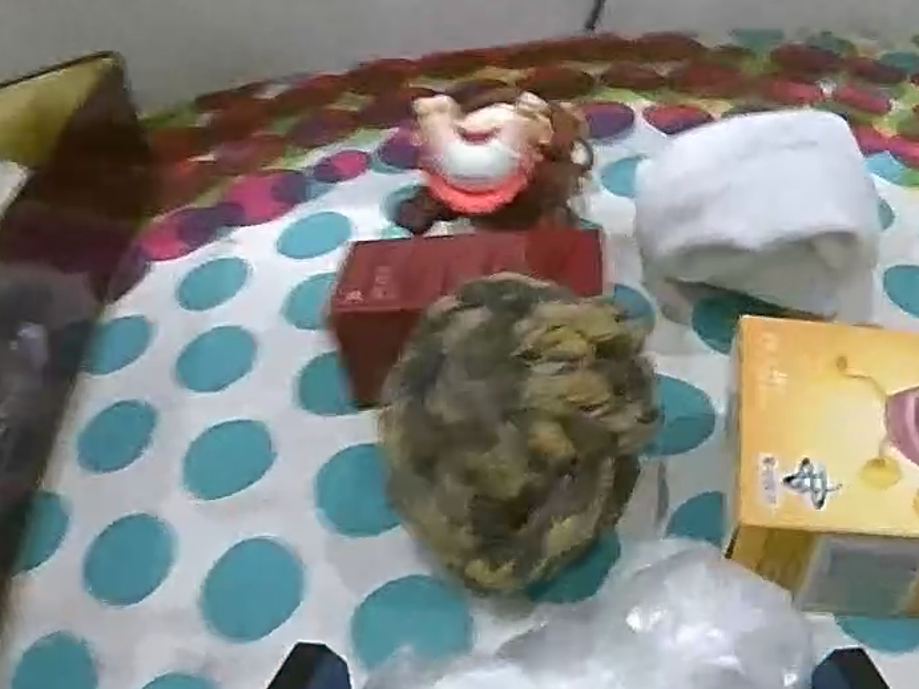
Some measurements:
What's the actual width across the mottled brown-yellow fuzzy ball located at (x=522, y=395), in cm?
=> Just about 5 cm.
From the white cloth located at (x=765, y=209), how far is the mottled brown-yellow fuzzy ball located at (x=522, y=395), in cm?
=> ~8 cm
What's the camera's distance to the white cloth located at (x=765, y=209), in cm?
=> 18 cm from the camera.
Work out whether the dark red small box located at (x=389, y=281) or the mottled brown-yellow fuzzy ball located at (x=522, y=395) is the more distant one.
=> The dark red small box sits farther back.
